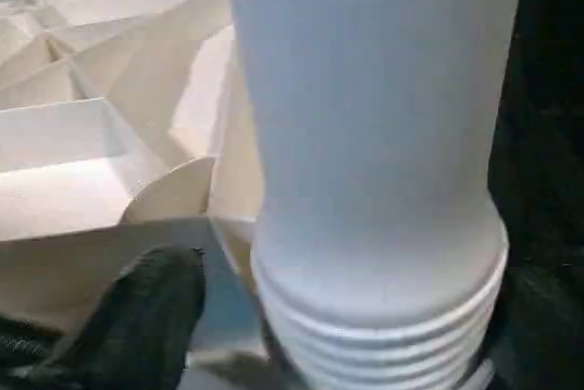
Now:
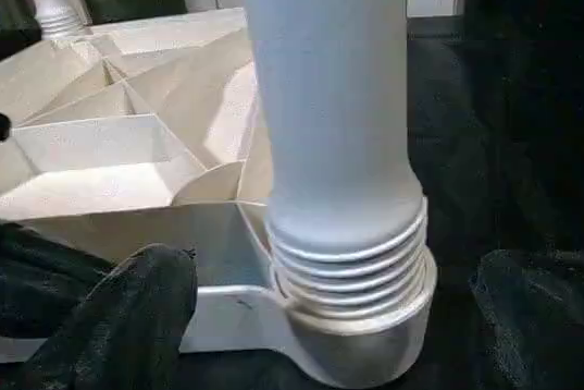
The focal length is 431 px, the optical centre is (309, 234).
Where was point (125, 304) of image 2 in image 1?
on the gripper
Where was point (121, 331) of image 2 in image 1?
on the gripper
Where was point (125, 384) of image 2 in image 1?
on the gripper
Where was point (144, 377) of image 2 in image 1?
on the gripper
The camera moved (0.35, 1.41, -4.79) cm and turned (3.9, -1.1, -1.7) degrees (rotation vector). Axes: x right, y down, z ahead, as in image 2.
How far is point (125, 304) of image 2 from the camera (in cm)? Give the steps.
Match in image 1: it moves with the camera, so can't triangulate
Depth ≈ 6.9 cm
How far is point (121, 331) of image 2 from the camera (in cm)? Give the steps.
Match in image 1: it moves with the camera, so can't triangulate
Depth ≈ 6.6 cm
